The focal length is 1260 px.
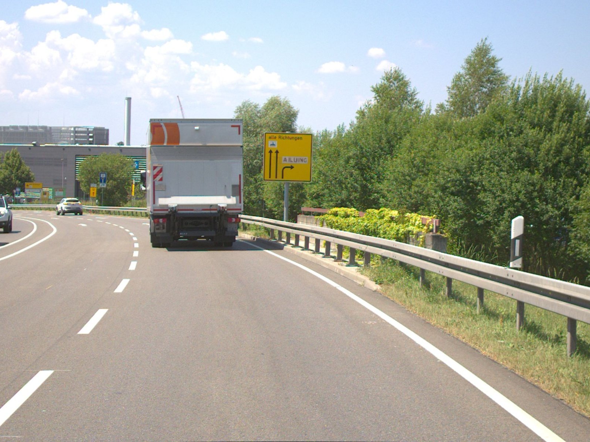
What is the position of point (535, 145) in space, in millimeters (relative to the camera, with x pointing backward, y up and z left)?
(-46276, 2756, -8804)

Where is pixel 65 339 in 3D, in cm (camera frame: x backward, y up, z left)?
(-1312, -122, 238)

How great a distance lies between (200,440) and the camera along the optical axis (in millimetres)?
7831

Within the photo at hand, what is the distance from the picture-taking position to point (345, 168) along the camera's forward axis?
6766 cm

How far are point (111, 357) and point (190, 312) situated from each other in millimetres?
4357

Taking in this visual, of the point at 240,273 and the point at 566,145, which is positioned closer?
the point at 240,273

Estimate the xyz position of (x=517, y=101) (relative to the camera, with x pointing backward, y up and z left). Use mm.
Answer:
(-49141, 4634, -8622)

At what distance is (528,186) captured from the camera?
45550 mm

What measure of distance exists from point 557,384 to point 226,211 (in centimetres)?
2437

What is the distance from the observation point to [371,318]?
612 inches

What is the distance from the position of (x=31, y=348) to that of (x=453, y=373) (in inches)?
162

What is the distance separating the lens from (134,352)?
1198 cm

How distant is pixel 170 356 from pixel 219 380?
5.20 ft

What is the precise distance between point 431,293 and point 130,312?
15.2 ft

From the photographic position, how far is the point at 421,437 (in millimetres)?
7996

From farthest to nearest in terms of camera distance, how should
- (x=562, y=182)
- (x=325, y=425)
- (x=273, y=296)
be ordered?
(x=562, y=182), (x=273, y=296), (x=325, y=425)

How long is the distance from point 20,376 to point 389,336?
4.43 m

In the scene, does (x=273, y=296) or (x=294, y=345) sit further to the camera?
(x=273, y=296)

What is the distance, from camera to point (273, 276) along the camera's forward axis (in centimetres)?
2296

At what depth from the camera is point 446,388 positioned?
997cm

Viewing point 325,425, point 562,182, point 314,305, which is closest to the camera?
point 325,425

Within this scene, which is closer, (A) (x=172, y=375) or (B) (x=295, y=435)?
(B) (x=295, y=435)

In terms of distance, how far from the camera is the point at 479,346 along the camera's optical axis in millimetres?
12752
